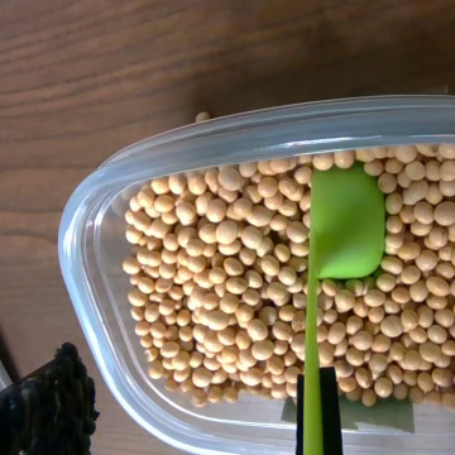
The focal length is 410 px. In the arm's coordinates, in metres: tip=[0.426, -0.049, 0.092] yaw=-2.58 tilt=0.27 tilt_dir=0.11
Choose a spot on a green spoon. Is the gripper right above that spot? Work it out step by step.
Green spoon: pixel (346, 248)
Going straight down, the gripper lands at: (315, 282)
Offset right in the image: about 0.010 m
Offset up in the image: about 0.014 m
Image right, in the arm's axes = (cos(yaw), sin(yaw)) = (cos(-2.58), sin(-2.58)) = (-0.846, -0.533)
Image up, in the arm's axes = (-sin(yaw), cos(yaw)) = (0.533, -0.846)
Move = offset right * image right + offset up * image up = 0.010 * (-0.846, -0.533) + 0.014 * (0.533, -0.846) = (-0.001, -0.017) m
Target = tip + move = (0.426, -0.049) + (-0.001, -0.017) = (0.425, -0.066) m
Distance to move = sqrt((-0.001)^2 + (-0.017)^2) = 0.017 m
Lined up (within 0.02 m)? 0.017 < 0.02, so yes
